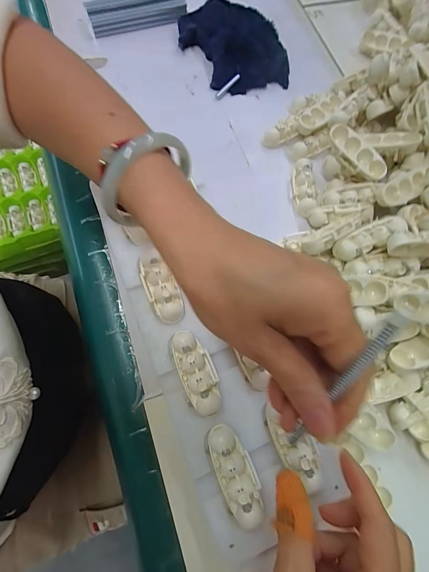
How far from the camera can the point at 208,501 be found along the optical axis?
0.211 m

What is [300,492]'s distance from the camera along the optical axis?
18.5 cm

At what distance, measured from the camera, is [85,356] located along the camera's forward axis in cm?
39.4

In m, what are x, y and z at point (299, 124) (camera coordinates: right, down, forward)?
(0.090, -0.170, 0.323)

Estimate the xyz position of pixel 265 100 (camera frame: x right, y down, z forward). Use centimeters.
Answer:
(5.9, -21.7, 35.9)

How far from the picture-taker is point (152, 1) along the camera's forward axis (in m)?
0.363

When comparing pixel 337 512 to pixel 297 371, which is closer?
pixel 297 371

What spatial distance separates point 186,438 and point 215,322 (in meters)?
0.122

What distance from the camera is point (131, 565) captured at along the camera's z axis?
84.5cm

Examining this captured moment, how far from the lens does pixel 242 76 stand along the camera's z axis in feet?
1.165

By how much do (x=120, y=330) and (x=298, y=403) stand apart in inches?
6.53

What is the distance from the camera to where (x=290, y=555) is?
0.163 m

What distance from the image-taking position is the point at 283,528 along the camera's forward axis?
173 mm

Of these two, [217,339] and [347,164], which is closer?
[217,339]

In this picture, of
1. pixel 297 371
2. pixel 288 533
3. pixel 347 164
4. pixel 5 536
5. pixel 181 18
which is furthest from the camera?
pixel 181 18

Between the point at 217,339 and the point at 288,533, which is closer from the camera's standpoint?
the point at 288,533

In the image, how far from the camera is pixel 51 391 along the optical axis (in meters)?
0.379

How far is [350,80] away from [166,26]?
0.231 meters

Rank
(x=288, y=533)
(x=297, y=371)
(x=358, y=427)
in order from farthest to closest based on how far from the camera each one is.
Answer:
(x=358, y=427)
(x=288, y=533)
(x=297, y=371)

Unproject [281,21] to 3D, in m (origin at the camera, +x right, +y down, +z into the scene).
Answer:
(0.089, -0.349, 0.406)

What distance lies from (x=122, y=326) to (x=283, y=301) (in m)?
0.171

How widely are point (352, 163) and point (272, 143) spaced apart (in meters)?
0.088

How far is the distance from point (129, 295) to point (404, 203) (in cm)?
25.6
